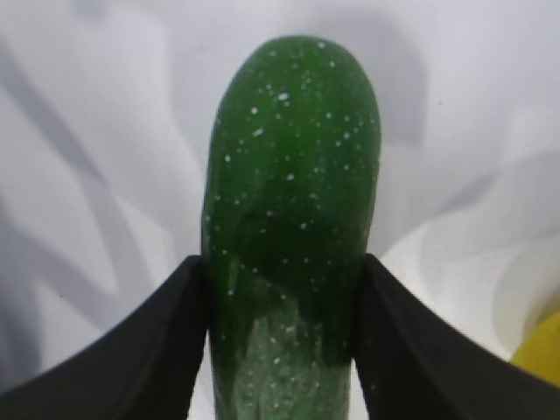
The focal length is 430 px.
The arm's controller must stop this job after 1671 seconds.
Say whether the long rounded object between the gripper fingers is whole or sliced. Whole
Which is the more faraway one, the spot at pixel (x=64, y=167) or the spot at pixel (x=301, y=164)? spot at pixel (x=64, y=167)
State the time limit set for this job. The time limit is 1671 seconds.
What is the range offset of the spot at pixel (x=95, y=90) behind the cucumber located at (x=293, y=220), in cm? Leave out the unit. 4.4
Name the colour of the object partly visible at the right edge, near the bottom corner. The object at the right edge is yellow.
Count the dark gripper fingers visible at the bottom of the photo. There are two dark gripper fingers.
